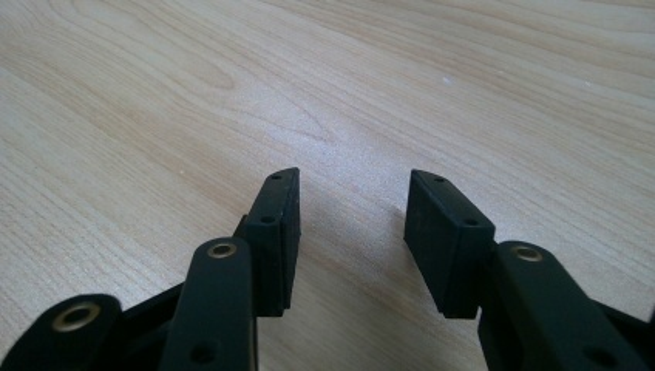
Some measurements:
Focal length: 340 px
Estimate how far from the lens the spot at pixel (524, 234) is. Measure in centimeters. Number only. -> 11
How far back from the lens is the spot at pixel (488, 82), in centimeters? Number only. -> 13
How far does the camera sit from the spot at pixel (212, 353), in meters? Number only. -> 0.04
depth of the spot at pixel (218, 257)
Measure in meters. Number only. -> 0.06
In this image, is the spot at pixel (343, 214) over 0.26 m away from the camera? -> Nope.
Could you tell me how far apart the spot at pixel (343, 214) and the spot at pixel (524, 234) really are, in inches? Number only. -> 2
